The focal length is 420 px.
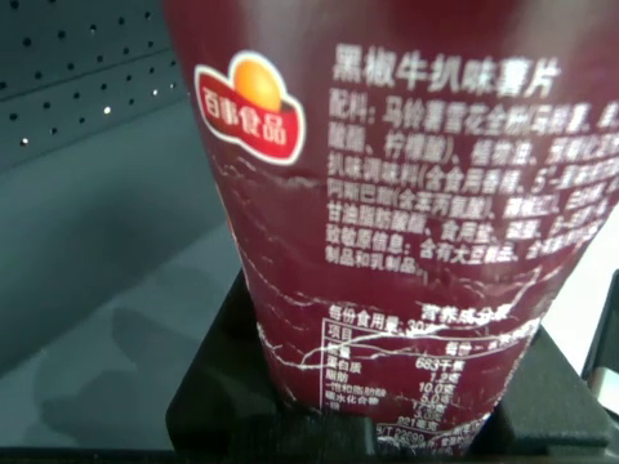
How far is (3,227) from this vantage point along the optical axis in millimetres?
305

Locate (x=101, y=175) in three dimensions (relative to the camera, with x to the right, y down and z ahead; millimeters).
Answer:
(-170, -46, 358)

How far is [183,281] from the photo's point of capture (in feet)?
1.005

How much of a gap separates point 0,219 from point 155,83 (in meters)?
0.184

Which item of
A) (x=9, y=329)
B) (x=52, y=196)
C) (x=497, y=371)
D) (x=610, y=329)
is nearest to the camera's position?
(x=497, y=371)

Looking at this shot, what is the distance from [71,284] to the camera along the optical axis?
0.941 ft

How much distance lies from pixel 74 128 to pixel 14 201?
0.081 meters

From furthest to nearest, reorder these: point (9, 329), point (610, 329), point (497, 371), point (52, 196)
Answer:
point (610, 329)
point (52, 196)
point (9, 329)
point (497, 371)

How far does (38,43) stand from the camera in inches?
12.12

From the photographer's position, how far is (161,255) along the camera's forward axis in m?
0.317

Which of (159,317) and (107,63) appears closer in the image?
(159,317)

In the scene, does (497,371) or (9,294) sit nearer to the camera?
(497,371)

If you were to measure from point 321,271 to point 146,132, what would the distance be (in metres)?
0.397

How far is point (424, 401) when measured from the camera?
0.063 m

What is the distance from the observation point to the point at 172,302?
0.961 feet

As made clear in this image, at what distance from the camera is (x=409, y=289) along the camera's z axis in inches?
2.01

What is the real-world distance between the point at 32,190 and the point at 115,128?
0.320 feet

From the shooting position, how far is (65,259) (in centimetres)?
29.8

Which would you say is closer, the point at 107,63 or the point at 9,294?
the point at 9,294

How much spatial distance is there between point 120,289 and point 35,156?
14.9cm

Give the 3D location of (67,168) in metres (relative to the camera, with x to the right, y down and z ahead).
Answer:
(-0.195, -0.052, 0.355)

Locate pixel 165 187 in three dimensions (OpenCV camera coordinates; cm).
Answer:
(-12.0, -3.8, 36.5)

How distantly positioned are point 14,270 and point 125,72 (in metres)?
0.193
